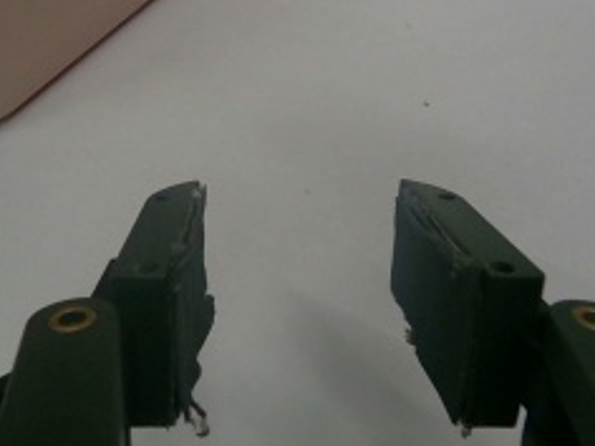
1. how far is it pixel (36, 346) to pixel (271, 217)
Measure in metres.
Looks like 0.097 m.
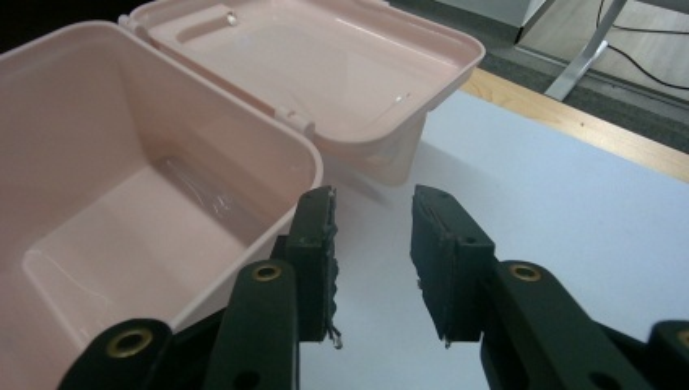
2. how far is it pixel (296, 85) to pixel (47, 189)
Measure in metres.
Looks like 0.206 m.
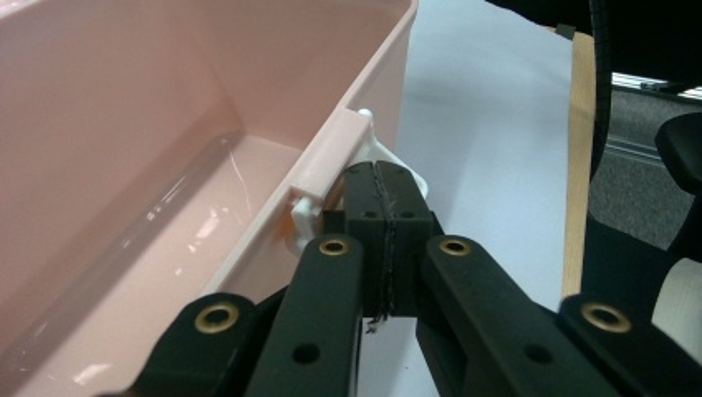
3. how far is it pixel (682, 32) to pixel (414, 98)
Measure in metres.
Looks like 1.289 m.
